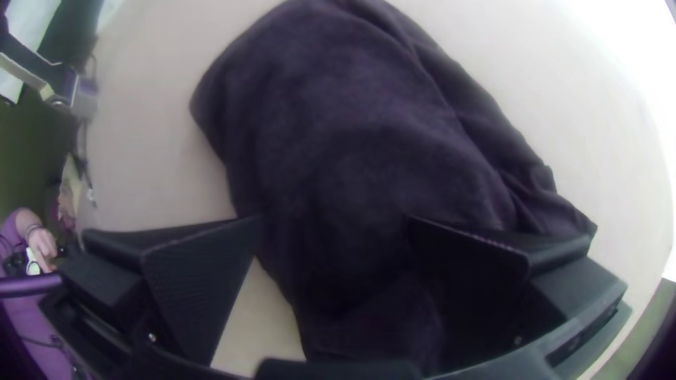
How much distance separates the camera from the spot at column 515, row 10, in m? 0.143 metres
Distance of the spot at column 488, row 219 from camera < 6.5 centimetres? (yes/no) No
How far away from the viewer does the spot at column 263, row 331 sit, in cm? 17.8 centimetres
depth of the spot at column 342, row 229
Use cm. 11.4 centimetres
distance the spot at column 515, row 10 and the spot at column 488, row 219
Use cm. 19.1 centimetres
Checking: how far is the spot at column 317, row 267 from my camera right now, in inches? 4.7 inches
